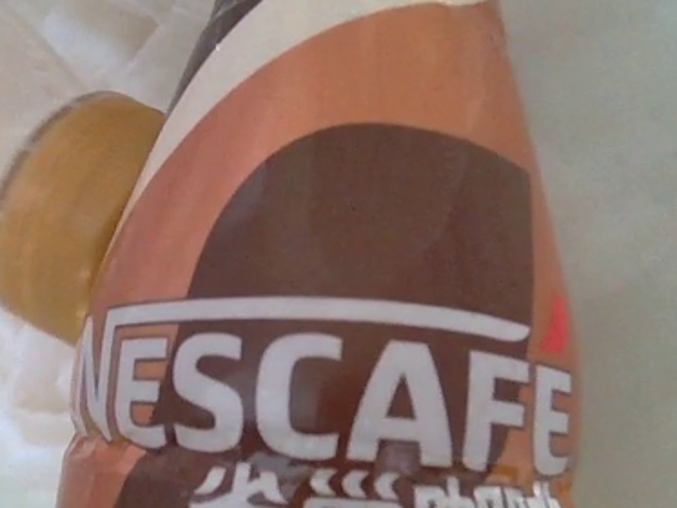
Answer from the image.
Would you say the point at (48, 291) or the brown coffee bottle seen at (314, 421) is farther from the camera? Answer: point at (48, 291)
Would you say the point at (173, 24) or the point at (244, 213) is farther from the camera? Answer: point at (173, 24)
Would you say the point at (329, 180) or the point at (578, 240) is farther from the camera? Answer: point at (578, 240)
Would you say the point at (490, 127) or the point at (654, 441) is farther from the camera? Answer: point at (654, 441)
